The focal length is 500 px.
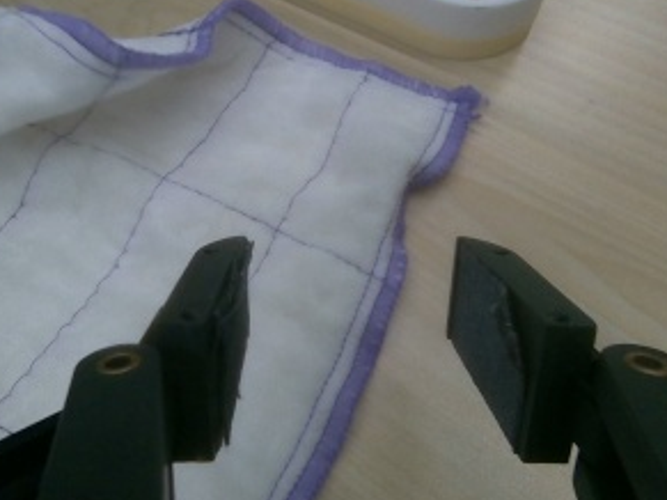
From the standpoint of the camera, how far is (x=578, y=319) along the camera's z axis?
0.240ft

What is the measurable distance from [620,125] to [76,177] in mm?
207

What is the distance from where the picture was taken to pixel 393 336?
0.154 meters

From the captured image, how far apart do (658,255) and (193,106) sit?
0.176 metres

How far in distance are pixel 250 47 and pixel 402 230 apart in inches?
4.34

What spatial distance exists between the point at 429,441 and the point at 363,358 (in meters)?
0.029

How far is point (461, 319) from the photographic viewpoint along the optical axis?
9.8cm

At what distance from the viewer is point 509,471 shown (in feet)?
0.450

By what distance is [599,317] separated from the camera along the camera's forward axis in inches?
6.21

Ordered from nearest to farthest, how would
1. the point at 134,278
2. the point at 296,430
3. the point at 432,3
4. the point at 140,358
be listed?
1. the point at 140,358
2. the point at 296,430
3. the point at 134,278
4. the point at 432,3

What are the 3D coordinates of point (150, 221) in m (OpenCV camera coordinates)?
(-0.065, -0.010, 0.173)

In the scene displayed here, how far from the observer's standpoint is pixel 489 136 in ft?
0.626

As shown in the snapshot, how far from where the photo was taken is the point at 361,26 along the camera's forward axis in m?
0.219

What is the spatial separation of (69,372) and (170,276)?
0.138 feet

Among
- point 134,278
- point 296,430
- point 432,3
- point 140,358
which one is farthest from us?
point 432,3

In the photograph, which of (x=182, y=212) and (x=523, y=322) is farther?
(x=182, y=212)

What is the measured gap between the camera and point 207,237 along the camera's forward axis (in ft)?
0.556

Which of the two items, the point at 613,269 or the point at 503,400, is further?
the point at 613,269

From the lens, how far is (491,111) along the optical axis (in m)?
0.197

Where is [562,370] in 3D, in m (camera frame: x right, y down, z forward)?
(0.033, 0.017, 0.073)

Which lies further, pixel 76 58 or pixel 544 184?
pixel 544 184

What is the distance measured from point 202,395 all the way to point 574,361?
0.175 feet

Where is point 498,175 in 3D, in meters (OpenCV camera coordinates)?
(0.059, -0.027, 0.183)
